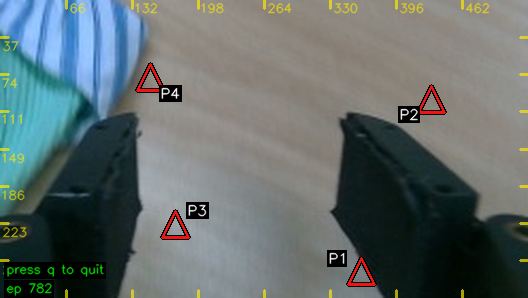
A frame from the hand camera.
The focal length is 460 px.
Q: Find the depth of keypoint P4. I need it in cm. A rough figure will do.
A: ~15 cm
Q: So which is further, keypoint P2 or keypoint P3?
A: keypoint P2
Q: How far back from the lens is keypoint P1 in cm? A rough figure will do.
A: ~13 cm
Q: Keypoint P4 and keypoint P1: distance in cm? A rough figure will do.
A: ~8 cm
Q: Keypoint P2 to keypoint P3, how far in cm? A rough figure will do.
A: ~9 cm
